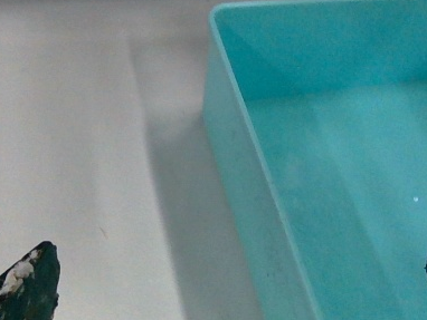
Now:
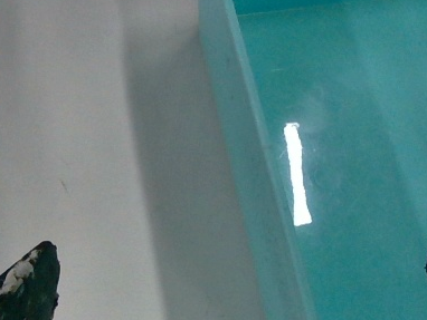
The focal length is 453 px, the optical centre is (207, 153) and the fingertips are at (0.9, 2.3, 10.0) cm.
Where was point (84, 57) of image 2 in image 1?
[114, 135]
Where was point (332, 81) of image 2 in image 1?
[302, 151]
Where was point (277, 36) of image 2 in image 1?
[261, 118]
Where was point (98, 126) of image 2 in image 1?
[128, 187]
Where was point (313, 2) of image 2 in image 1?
[285, 94]
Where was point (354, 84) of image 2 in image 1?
[319, 153]
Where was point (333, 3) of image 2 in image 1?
[298, 95]
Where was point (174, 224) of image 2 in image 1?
[191, 261]
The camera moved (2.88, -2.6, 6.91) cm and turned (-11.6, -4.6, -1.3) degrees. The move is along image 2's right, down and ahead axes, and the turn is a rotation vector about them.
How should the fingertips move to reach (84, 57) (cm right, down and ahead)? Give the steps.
Same point in image 1: (114, 135)
Lens distortion: small
Corrected for the turn = (114, 135) rotated by (11.6, 4.6, 1.3) degrees = (151, 40)
Parallax in x = 151 - 84 = 67 px
Pixels from centre = 151 - 207 = -56 px
Depth = (focal length * move right - pixels from centre * move ahead) / parallax = (453 * 2.88 - (-56) * 6.91) / 67 = (1304.64 - (-386.96)) / 67 = 1691.6 / 67 = 25.2 cm
Right of the camera = (x - centre x) * depth / focal length = (84 - 207) * 25.2 / 453 = -6.8 cm
Down from the camera = (y - centre y) * depth / focal length = (57 - 153) * 25.2 / 453 = -5.3 cm
Offset = (right, down, depth) - fingertips = (-6.8, -5.3, 25.2) - (0.9, 2.3, 10.0) = (-7.7, -7.6, 15.2) cm
Is that point where the fingertips would close? no
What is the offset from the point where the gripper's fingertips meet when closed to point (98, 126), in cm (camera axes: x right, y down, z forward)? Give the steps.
Same point in image 1: (128, 187)
Lens distortion: small
Corrected for the turn = (128, 187) rotated by (11.6, 4.6, 1.3) degrees = (165, 94)
Parallax in x = 165 - 98 = 67 px
Pixels from centre = 165 - 207 = -42 px
Depth = (focal length * move right - pixels from centre * move ahead) / parallax = (453 * 2.88 - (-42) * 6.91) / 67 = (1304.64 - (-290.22)) / 67 = 1594.86 / 67 = 23.8 cm
Right of the camera = (x - centre x) * depth / focal length = (98 - 207) * 23.8 / 453 = -5.7 cm
Down from the camera = (y - centre y) * depth / focal length = (126 - 153) * 23.8 / 453 = -1.4 cm
Offset = (right, down, depth) - fingertips = (-5.7, -1.4, 23.8) - (0.9, 2.3, 10.0) = (-6.6, -3.7, 13.8) cm
Is that point where the fingertips would close? no
